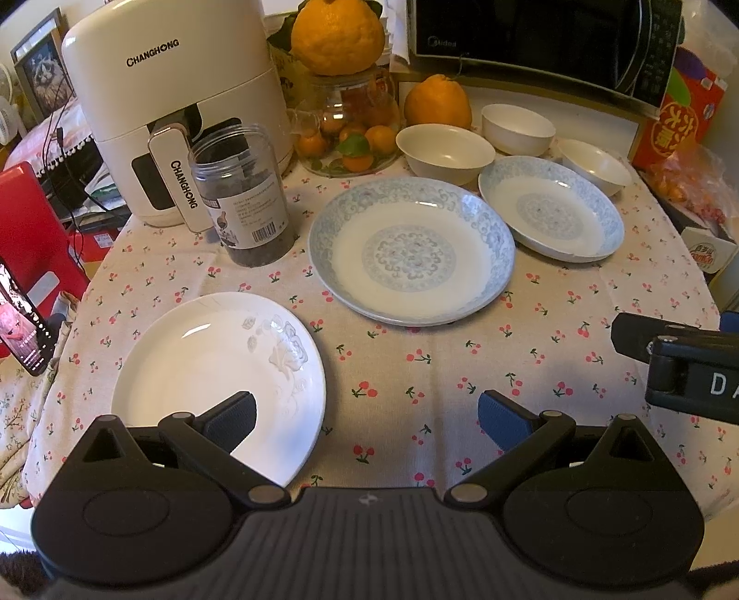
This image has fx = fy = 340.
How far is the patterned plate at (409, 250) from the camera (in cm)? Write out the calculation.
Physical size: about 17.5 cm
Edges: (307, 244), (513, 258)
Apparent size = sqrt((513 - 307)^2 + (258 - 244)^2) = 206 px
Distance = focal length * physical size / apparent size = 340 * 17.5 / 206 = 28.9 cm
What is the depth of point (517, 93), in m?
0.441
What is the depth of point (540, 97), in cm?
43.9
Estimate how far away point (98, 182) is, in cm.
60.6
